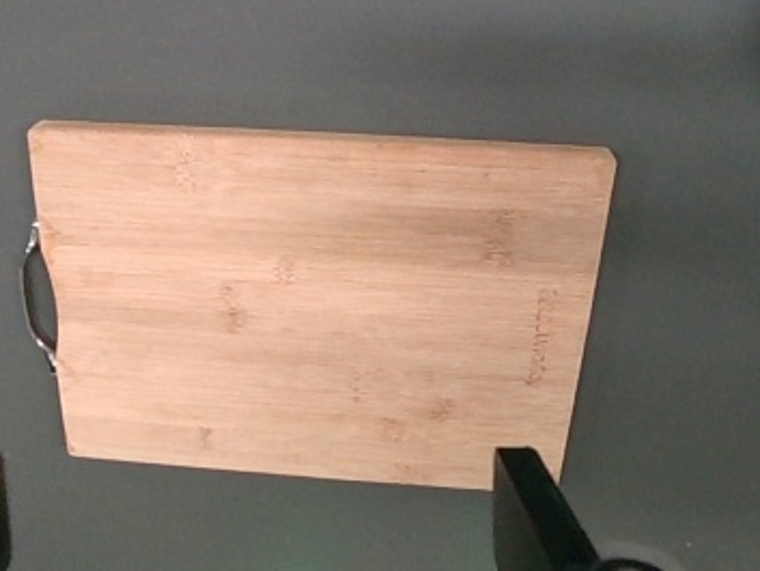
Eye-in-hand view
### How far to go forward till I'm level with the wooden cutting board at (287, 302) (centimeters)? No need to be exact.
34

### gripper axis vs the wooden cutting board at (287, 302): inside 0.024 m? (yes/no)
No

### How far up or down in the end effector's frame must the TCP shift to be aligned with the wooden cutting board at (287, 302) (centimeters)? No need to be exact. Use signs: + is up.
-4

